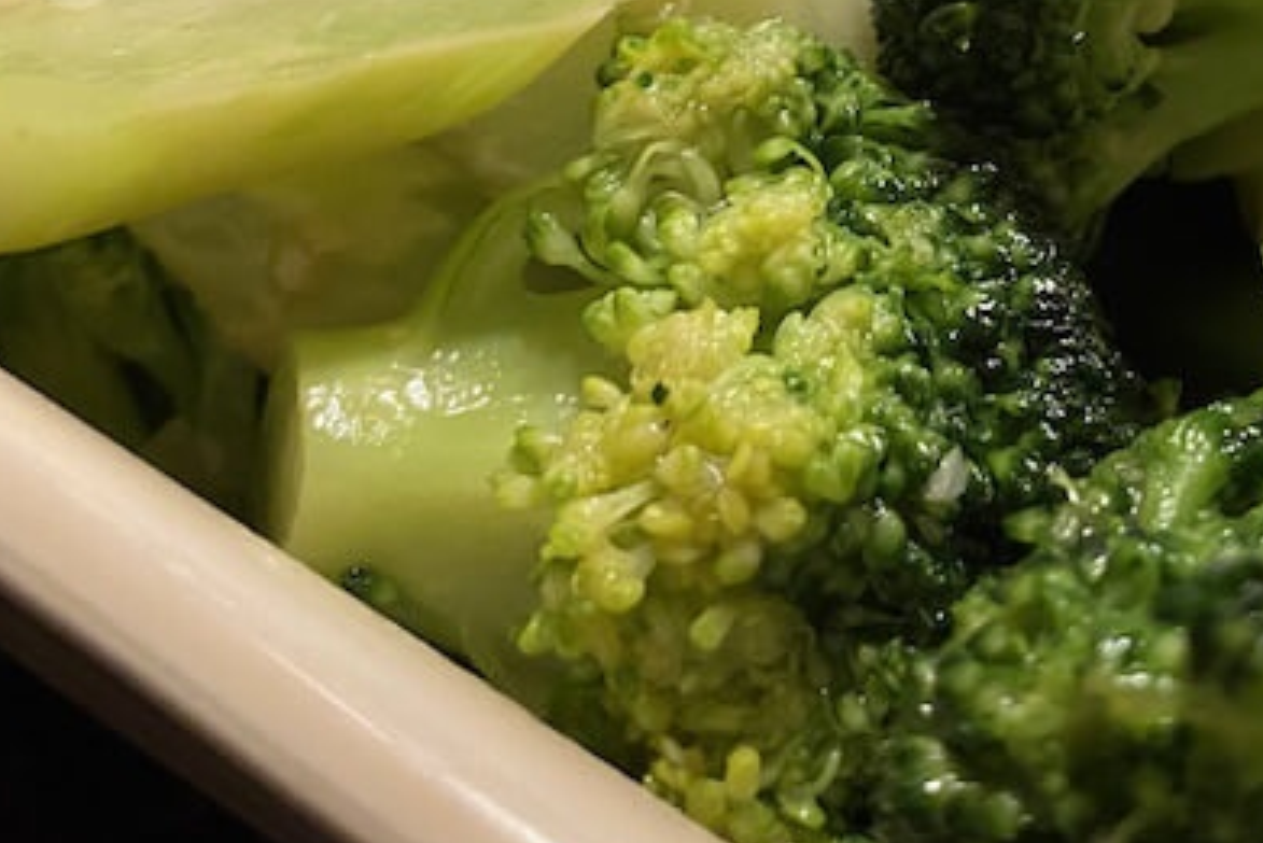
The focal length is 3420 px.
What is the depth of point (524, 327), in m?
0.197
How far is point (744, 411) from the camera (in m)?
0.181
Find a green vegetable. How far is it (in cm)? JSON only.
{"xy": [75, 79], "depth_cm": 19.9}
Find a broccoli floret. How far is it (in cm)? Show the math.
Position in the image: (715, 421)
Edges: (476, 654), (993, 169)
Span in the image = sqrt((993 - 476)^2 + (654 - 169)^2) = 709 px
Physical span: about 3.9 cm
Distance = focal length * physical span / span in the image = 3420 * 3.9 / 709 = 18.8 cm
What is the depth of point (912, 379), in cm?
18.5
